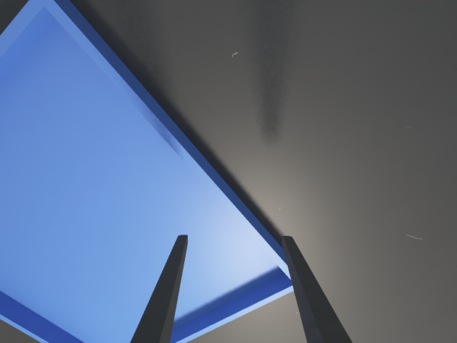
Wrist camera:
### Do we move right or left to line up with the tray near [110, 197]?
left

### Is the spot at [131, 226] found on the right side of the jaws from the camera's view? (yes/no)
no

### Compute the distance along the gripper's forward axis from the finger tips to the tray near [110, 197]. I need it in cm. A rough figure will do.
5 centimetres

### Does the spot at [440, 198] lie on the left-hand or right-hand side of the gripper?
right

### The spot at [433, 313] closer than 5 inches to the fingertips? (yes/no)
no

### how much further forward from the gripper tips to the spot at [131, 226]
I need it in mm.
50 millimetres

